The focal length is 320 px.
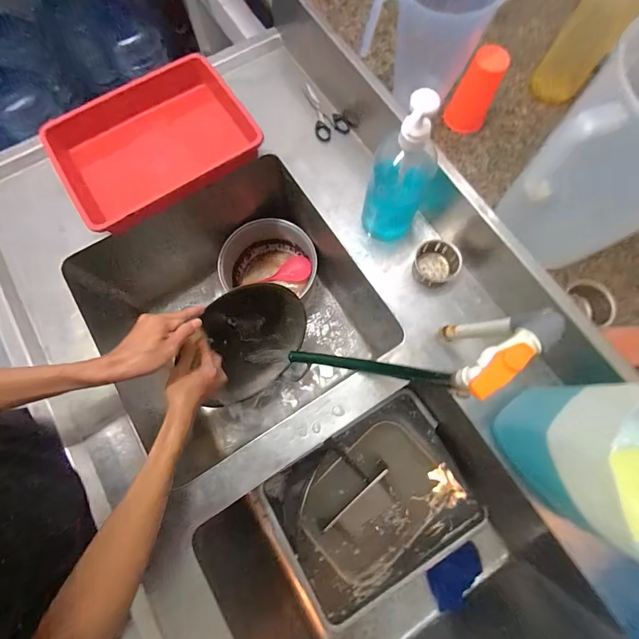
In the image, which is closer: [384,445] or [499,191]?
[499,191]

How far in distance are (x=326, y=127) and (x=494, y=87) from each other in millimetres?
297

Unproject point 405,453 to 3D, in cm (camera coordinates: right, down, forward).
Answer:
(18.3, 28.6, 67.6)

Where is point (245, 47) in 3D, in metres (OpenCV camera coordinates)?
(-0.159, -0.582, 0.678)

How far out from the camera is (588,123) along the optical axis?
0.317 m

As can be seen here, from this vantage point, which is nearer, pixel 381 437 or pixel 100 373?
pixel 100 373

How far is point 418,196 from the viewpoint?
1.648 feet

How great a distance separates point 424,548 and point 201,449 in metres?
0.527

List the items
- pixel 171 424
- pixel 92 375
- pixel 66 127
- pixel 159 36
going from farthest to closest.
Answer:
1. pixel 159 36
2. pixel 66 127
3. pixel 171 424
4. pixel 92 375

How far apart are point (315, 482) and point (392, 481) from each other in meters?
0.160

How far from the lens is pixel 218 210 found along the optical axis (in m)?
0.725

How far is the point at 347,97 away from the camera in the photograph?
694 millimetres

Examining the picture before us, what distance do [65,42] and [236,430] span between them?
181.9 centimetres

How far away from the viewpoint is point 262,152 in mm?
639

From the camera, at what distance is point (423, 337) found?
536mm

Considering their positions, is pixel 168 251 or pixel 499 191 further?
pixel 168 251

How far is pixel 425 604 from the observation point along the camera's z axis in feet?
2.281

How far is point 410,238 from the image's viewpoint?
0.552 metres

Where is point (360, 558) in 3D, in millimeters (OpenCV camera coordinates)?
(79, 467, 620)

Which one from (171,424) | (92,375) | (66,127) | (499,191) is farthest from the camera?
(66,127)

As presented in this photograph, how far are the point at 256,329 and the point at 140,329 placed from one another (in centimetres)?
28.6

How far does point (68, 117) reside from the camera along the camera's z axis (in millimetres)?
601

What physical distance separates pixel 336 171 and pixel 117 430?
60.1 centimetres
